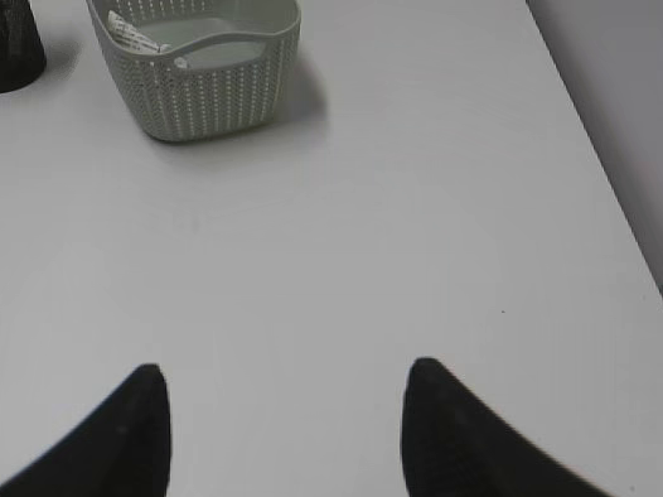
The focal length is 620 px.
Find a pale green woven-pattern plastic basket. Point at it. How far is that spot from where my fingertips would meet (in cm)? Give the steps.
Where the fingertips would meet: at (290, 409), depth ~ 12.1 cm
Pale green woven-pattern plastic basket: at (199, 57), depth ~ 45.9 cm
Forward = object depth - fingertip depth = 45.9 - 12.1 = 33.8 cm
Right of the fingertips ~ -7.1 cm
Down from the fingertips ~ -19.0 cm
Total distance = sqrt(forward**2 + right**2 + down**2) = sqrt(33.8**2 + (-7.1)**2 + (-19.0)**2) = 39.4 cm
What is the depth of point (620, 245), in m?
0.444
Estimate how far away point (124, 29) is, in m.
0.522
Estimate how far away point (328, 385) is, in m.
0.370
